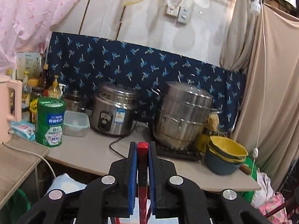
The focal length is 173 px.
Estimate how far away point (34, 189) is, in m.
0.587
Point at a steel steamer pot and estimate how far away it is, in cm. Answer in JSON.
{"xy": [184, 116], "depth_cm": 80.1}
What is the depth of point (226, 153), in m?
0.723
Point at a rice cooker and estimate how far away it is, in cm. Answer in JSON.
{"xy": [114, 113], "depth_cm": 86.4}
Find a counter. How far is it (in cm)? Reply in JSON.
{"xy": [91, 158], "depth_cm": 67.2}
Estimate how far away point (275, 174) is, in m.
0.980
